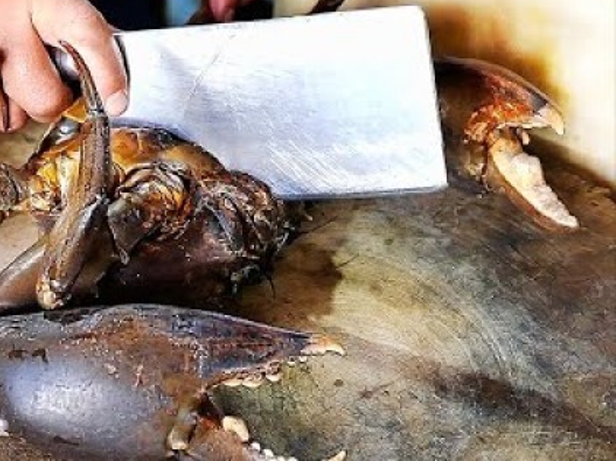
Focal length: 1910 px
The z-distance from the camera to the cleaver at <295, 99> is 108.8 cm.
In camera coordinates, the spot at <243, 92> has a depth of 109.1 cm.
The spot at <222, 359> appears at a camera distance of 95.9 cm.
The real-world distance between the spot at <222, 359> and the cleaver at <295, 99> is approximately 19.4 cm.
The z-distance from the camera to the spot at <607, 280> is 109.1 cm.
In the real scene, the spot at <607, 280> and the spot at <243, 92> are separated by 23.4 cm, point to point.
